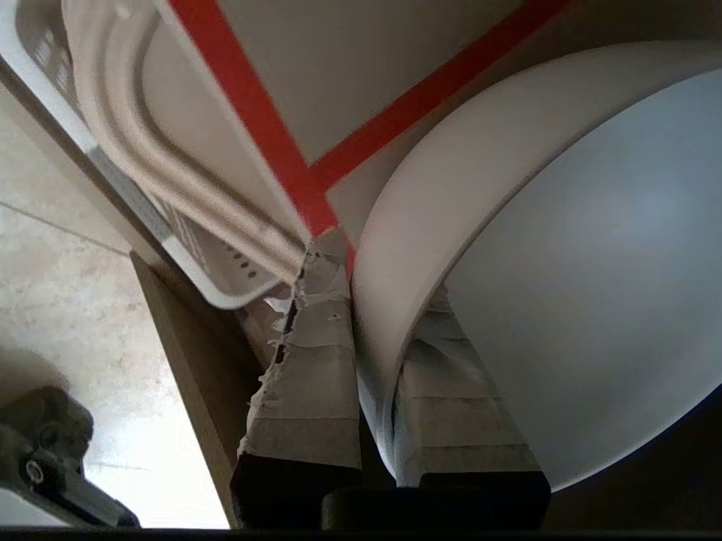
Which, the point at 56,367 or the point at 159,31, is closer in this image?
the point at 159,31

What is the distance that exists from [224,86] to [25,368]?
2.186 feet

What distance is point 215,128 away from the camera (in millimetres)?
211

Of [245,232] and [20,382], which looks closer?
[245,232]

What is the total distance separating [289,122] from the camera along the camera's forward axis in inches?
4.97

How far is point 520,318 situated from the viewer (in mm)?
197

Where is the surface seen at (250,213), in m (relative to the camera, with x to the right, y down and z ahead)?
(-0.055, -0.028, 0.235)

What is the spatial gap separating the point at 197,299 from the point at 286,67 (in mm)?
475

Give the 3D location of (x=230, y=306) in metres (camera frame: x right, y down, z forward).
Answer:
(-0.110, 0.030, 0.401)

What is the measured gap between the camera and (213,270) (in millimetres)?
385

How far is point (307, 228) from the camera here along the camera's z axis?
14.5cm

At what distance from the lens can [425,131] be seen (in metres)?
0.152

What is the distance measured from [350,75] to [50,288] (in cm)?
60.2

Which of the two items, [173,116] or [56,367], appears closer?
[173,116]

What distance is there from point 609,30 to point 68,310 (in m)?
0.651

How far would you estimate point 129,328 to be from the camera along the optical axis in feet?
2.179

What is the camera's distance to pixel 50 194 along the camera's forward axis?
1.768 feet

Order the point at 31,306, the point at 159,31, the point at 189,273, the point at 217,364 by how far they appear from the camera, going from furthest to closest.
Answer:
1. the point at 31,306
2. the point at 217,364
3. the point at 189,273
4. the point at 159,31

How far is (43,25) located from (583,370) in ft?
1.068

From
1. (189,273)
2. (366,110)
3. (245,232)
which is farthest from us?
(189,273)

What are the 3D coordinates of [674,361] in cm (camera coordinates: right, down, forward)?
(11.7, 3.4, 19.2)

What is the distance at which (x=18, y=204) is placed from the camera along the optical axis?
0.525 m

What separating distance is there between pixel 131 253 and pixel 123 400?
0.283m
